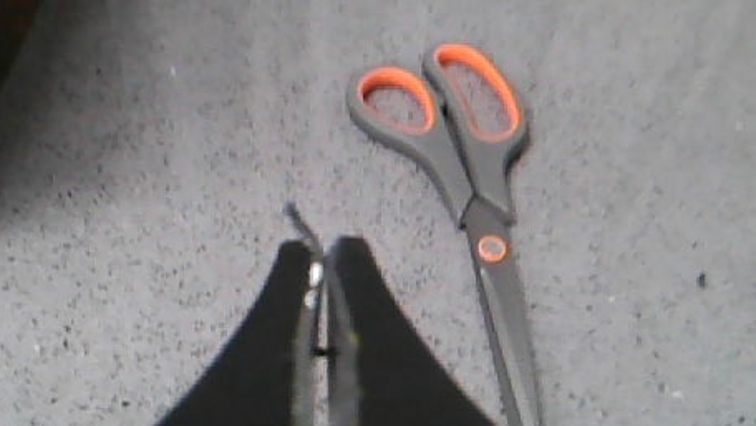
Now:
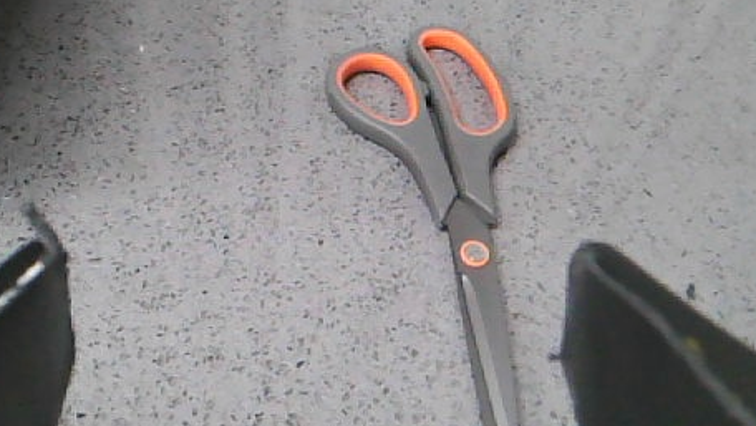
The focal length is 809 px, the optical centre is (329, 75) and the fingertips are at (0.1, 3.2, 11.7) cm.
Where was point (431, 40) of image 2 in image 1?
[446, 55]
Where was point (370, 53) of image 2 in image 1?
[387, 68]
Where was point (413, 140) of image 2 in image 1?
[430, 146]
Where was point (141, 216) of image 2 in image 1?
[177, 222]
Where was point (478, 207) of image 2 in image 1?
[494, 207]
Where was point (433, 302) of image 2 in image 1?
[454, 295]
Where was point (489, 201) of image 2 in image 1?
[505, 201]
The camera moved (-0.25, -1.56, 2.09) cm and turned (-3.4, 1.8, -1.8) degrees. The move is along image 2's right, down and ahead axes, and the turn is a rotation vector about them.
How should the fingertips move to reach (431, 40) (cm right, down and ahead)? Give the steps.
Same point in image 1: (446, 55)
Lens distortion: small
With the camera's turn undone = (446, 55) rotated by (3.4, -1.8, 1.8) degrees = (422, 10)
Parallax in y = 10 - 40 = -30 px
Pixels from centre = 10 - 75 = -65 px
Depth = (focal length · move down - pixels from centre · move ahead) / parallax = (809 · (-1.56) - (-65) · 2.09) / (-30) = (-1262.04 - (-135.85)) / (-30) = -1126.19 / (-30) = 37.5 cm
Right of the camera = (x - centre x) · depth / focal length = (431 - 329) · 37.5 / 809 = 4.7 cm
Down from the camera = (y - centre y) · depth / focal length = (40 - 75) · 37.5 / 809 = -1.6 cm
Offset = (right, down, depth) - fingertips = (4.7, -1.6, 37.5) - (0.1, 3.2, 11.7) = (4.6, -4.8, 25.8) cm
Between the fingers? no
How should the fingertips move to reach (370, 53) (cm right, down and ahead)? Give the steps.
Same point in image 1: (387, 68)
Lens distortion: small
With the camera's turn undone = (387, 68) rotated by (3.4, -1.8, 1.8) degrees = (363, 21)
Parallax in y = 21 - 53 = -32 px
Pixels from centre = 21 - 75 = -54 px
Depth = (focal length · move down - pixels from centre · move ahead) / parallax = (809 · (-1.56) - (-54) · 2.09) / (-32) = (-1262.04 - (-112.86)) / (-32) = -1149.18 / (-32) = 35.9 cm
Right of the camera = (x - centre x) · depth / focal length = (370 - 329) · 35.9 / 809 = 1.8 cm
Down from the camera = (y - centre y) · depth / focal length = (53 - 75) · 35.9 / 809 = -1.0 cm
Offset = (right, down, depth) - fingertips = (1.8, -1.0, 35.9) - (0.1, 3.2, 11.7) = (1.7, -4.2, 24.2) cm
Between the fingers? no
